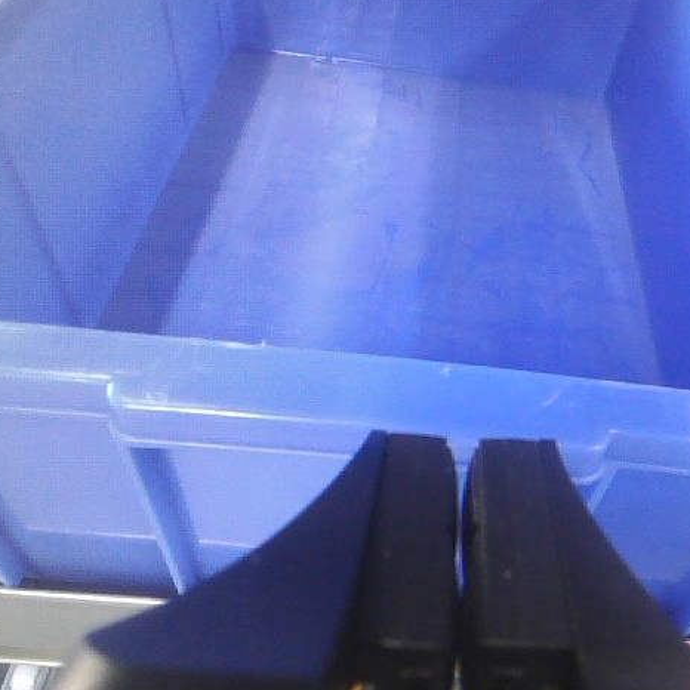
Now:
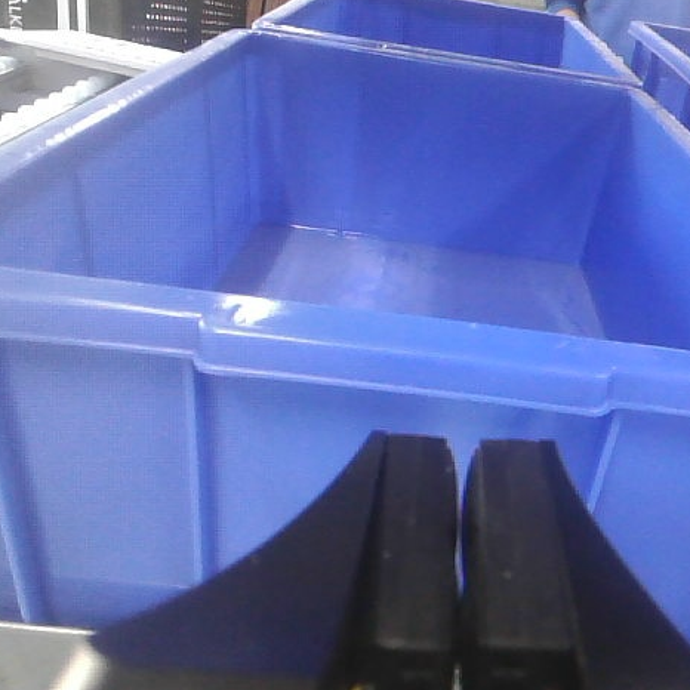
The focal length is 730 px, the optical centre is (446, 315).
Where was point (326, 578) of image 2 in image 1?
on the gripper
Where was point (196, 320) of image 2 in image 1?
[103, 384]
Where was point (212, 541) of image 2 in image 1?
[178, 532]
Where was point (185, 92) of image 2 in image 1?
out of view
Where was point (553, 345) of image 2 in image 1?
[539, 398]
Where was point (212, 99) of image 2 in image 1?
out of view
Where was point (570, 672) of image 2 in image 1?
on the gripper
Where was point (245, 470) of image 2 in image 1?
[198, 486]
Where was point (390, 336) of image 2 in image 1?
[340, 397]
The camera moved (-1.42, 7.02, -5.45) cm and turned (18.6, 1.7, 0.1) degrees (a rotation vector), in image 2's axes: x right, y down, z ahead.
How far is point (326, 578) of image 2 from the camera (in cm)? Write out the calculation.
Same point in image 1: it moves with the camera, so can't triangulate
Estimated depth ≈ 7.5 cm
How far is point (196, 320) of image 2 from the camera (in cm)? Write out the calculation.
Same point in image 1: (103, 384)
Lens distortion: small
With the camera's turn undone = (103, 384) rotated by (-18.6, -1.7, -0.1) degrees = (44, 644)
Disparity in y = 644 − 320 = 324 px
Pixels from centre = 644 − 315 = 329 px
Depth = (focal length × move down − pixels from centre × move ahead) / disparity = (730 × 7.02 − 329 × (-5.45)) / 324 = (5124.6 − (-1793.05)) / 324 = 6917.65 / 324 = 21.4 cm
